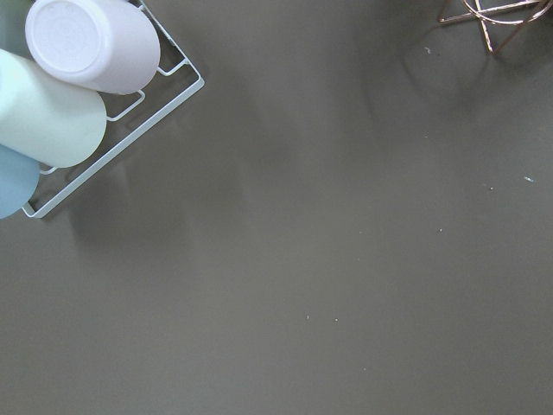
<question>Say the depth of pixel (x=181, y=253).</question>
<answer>Approx. 39.9 centimeters.</answer>
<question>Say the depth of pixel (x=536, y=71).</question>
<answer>Approx. 37.9 centimeters.</answer>
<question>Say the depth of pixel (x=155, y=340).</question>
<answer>Approx. 39.5 centimeters.</answer>
